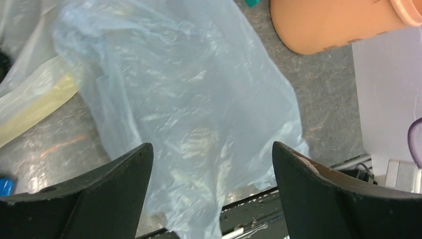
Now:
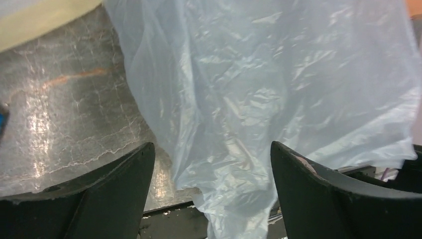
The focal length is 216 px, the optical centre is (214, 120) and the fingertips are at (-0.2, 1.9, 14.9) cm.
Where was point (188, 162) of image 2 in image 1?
[151, 191]
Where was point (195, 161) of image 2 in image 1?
[155, 190]
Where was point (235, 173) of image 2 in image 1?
[186, 194]
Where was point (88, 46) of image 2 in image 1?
[71, 121]
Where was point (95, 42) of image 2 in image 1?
[75, 117]
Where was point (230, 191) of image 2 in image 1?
[187, 209]
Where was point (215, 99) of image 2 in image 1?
[158, 144]
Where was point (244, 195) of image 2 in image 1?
[200, 211]
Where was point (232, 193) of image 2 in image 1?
[189, 210]
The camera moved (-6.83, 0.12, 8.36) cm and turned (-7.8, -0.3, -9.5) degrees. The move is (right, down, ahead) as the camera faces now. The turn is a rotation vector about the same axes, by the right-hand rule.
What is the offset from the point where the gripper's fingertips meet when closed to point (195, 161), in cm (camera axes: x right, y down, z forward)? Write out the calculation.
Same point in image 1: (155, 190)
Lens distortion: small
With the camera's turn undone = (155, 190) rotated by (7.8, 0.3, 9.5) degrees = (150, 149)
Shift in x = 150 − 195 = -45 px
Pixels from centre = 150 − 214 = -64 px
Depth = (focal length × move right − pixels from centre × move ahead) ÷ shift = (216 × (-6.83) − (-64) × 8.36) ÷ (-45) = (-1475.28 − (-535.04)) ÷ (-45) = -940.24 ÷ (-45) = 20.9 cm
Right of the camera = (x − centre x) × depth ÷ focal length = (195 − 214) × 20.9 ÷ 216 = -1.8 cm
Down from the camera = (y − centre y) × depth ÷ focal length = (161 − 120) × 20.9 ÷ 216 = 4.0 cm
Offset = (right, down, depth) − fingertips = (-1.8, 4.0, 20.9) − (-0.2, 1.9, 14.9) = (-1.6, 2.1, 6.0) cm
If I closed now, would that point be between the fingertips? no
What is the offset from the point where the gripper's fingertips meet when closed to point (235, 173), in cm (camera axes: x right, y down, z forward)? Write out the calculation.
Same point in image 1: (186, 194)
Lens distortion: small
With the camera's turn undone = (186, 194) rotated by (7.8, 0.3, 9.5) degrees = (179, 157)
Shift in x = 179 − 235 = -56 px
Pixels from centre = 179 − 214 = -35 px
Depth = (focal length × move right − pixels from centre × move ahead) ÷ shift = (216 × (-6.83) − (-35) × 8.36) ÷ (-56) = (-1475.28 − (-292.6)) ÷ (-56) = -1182.68 ÷ (-56) = 21.1 cm
Right of the camera = (x − centre x) × depth ÷ focal length = (235 − 214) × 21.1 ÷ 216 = 2.1 cm
Down from the camera = (y − centre y) × depth ÷ focal length = (173 − 120) × 21.1 ÷ 216 = 5.2 cm
Offset = (right, down, depth) − fingertips = (2.1, 5.2, 21.1) − (-0.2, 1.9, 14.9) = (2.3, 3.3, 6.2) cm
If I closed now, would that point be between the fingertips? no
